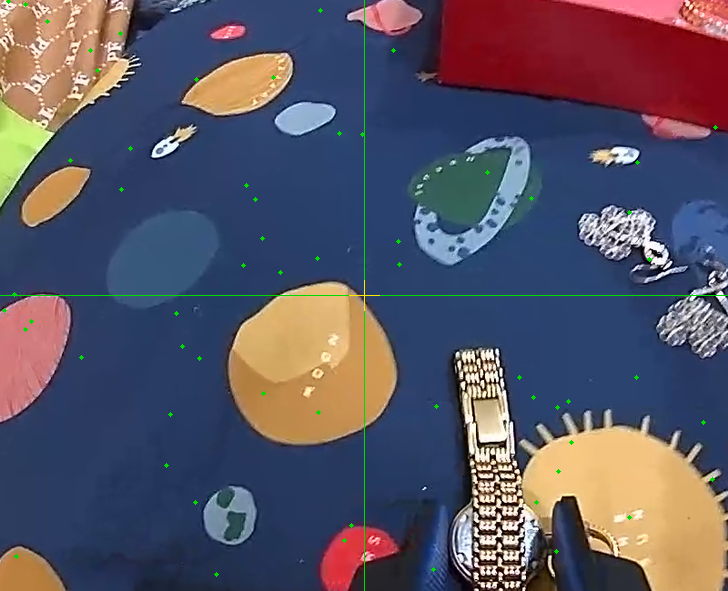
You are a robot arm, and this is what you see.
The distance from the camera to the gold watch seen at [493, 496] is 0.119 meters.
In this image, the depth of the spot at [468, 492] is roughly 0.127 meters.
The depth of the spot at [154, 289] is 0.172 meters.
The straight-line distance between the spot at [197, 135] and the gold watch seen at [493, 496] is 0.182 meters.
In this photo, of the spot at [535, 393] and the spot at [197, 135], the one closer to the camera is the spot at [535, 393].
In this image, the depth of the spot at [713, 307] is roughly 0.157 meters.
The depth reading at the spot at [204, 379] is 0.150 meters.
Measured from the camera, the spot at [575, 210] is 0.184 meters away.
